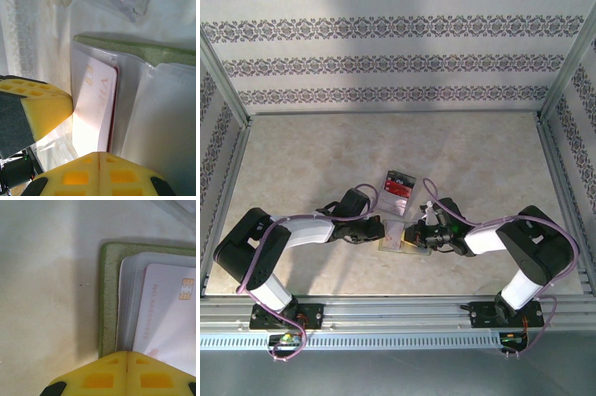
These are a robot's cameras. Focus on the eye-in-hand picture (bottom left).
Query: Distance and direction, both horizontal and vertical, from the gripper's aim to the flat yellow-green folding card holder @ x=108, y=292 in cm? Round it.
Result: Left by 1 cm, up by 3 cm.
